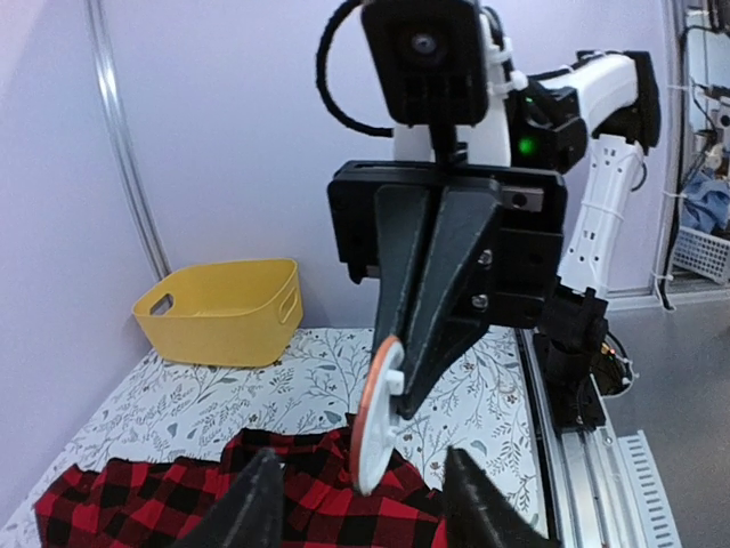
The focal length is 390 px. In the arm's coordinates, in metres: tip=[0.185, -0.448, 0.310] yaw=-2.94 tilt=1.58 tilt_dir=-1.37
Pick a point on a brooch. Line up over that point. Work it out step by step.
Brooch: at (376, 417)
Where the gripper would land: (363, 465)
Gap right in the image ≈ 0.006 m
Gap up in the image ≈ 0.002 m
Image right, in the arm's axes = (cos(yaw), sin(yaw)) = (cos(-2.94), sin(-2.94)) = (-0.980, -0.200)
Image up, in the arm's axes = (-sin(yaw), cos(yaw)) = (0.200, -0.980)
Move = gap right × image right + gap up × image up = 0.006 × (-0.980, -0.200) + 0.002 × (0.200, -0.980) = (-0.005, -0.003) m
Target = tip + move = (0.185, -0.448) + (-0.005, -0.003) = (0.180, -0.451) m
Length of the move = √((-0.005)² + (-0.003)²) = 0.006 m
Lined up already (within 0.02 m)? 0.006 < 0.02, so yes
